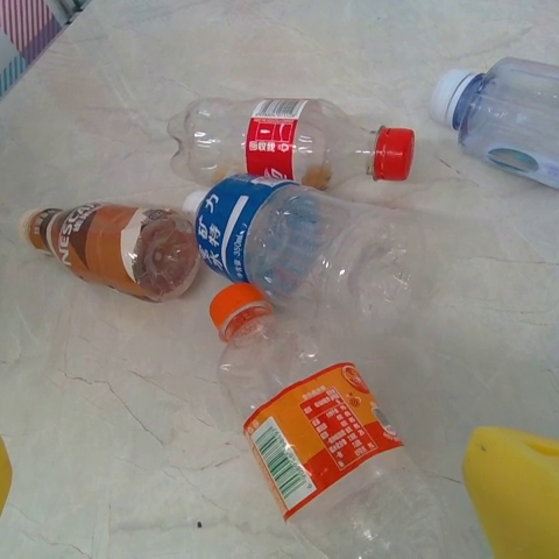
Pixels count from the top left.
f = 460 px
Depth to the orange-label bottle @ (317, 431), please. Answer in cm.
17.8 cm
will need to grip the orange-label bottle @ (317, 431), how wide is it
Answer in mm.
54 mm
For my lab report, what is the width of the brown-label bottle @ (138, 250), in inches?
2.0 in
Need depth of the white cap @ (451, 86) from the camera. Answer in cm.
26.8 cm
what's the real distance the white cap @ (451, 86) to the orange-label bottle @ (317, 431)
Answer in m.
0.218 m
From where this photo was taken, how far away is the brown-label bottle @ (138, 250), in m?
0.254 m
